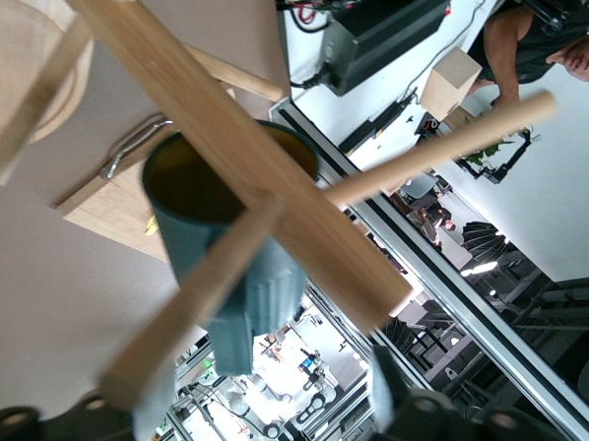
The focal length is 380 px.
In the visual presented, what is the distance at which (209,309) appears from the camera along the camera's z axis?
0.10 m

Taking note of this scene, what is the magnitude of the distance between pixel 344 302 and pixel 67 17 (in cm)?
28.4

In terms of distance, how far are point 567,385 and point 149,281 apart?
0.70 meters

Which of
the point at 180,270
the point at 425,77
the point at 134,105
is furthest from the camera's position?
the point at 425,77

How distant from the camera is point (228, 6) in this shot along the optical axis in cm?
37.9

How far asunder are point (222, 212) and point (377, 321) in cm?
8.4

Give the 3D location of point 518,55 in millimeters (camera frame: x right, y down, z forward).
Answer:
(899, -662, 1526)

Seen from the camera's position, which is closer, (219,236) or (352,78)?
(219,236)

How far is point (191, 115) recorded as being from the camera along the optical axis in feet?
0.46

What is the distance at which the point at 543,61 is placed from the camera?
4.984 ft

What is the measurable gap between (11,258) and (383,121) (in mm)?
875

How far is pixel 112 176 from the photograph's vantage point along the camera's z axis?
42.2 cm

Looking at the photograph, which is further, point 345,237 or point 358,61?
point 358,61

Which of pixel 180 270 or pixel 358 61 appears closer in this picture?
pixel 180 270

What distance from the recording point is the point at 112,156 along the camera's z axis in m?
0.42

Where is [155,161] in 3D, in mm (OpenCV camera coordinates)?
(-57, -24, 155)

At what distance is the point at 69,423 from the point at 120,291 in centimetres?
66.1

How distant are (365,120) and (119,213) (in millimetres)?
692

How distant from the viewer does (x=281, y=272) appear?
0.15 meters

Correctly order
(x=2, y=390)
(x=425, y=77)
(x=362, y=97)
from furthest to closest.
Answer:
(x=425, y=77)
(x=362, y=97)
(x=2, y=390)

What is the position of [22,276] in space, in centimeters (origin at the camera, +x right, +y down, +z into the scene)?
(-33.5, 6.9, 46.6)

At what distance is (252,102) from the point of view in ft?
1.74

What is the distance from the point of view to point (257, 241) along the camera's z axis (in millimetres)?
117
